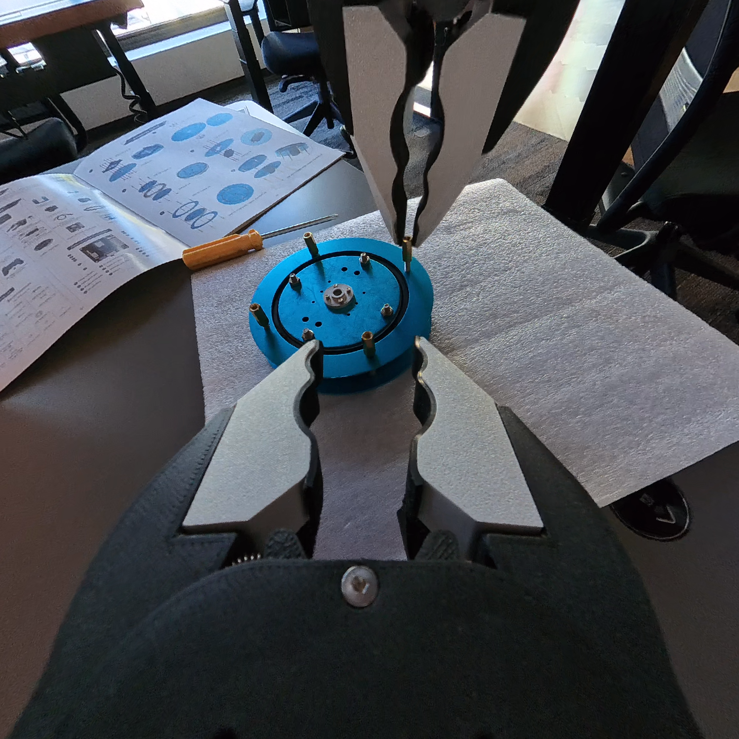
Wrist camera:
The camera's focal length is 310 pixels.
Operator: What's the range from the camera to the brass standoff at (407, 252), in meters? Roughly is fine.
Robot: 0.20 meters.
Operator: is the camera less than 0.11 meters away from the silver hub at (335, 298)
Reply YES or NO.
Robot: NO.
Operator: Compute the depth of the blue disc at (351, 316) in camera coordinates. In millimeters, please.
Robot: 194 millimeters.
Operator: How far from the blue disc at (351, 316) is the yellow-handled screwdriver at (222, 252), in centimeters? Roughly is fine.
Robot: 16 centimeters.
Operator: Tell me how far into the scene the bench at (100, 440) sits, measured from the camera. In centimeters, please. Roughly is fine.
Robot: 20 centimeters.
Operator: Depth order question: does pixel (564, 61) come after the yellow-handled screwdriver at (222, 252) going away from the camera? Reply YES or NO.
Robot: YES.
